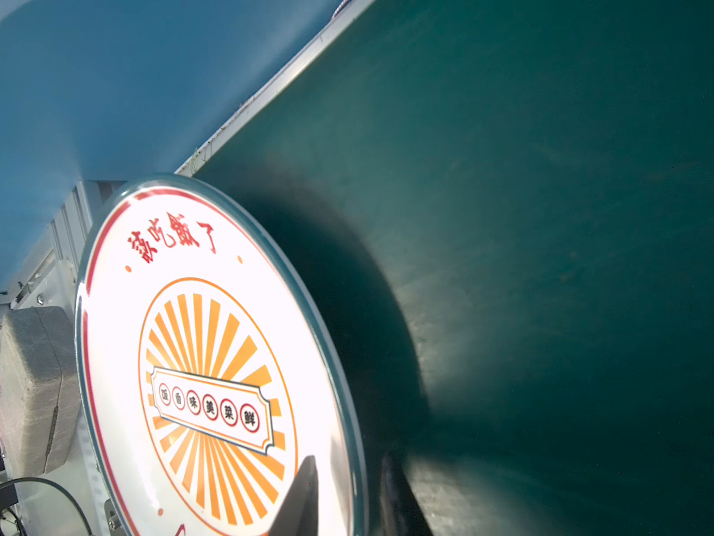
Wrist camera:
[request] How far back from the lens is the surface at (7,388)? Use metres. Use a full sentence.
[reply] From the viewpoint of this photo, the surface at (7,388) is 0.238 meters away.
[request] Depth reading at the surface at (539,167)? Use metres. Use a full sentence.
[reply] The surface at (539,167) lies at roughly 0.079 meters from the camera.
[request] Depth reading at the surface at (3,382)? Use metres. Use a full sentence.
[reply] From the lens, the surface at (3,382) is about 0.243 meters away.
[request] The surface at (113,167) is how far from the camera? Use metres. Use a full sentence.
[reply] The distance from the camera to the surface at (113,167) is 0.201 meters.
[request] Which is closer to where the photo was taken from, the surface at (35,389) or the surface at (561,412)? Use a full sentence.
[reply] In this photo, of the surface at (35,389) and the surface at (561,412), the one closer to the camera is the surface at (561,412).
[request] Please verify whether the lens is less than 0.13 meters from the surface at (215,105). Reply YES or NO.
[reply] NO
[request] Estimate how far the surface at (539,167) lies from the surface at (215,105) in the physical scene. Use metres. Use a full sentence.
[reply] The Euclidean distance from the surface at (215,105) to the surface at (539,167) measures 0.171 meters.
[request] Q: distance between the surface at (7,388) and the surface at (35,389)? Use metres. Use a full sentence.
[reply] A straight line from the surface at (7,388) to the surface at (35,389) would be 0.070 meters long.
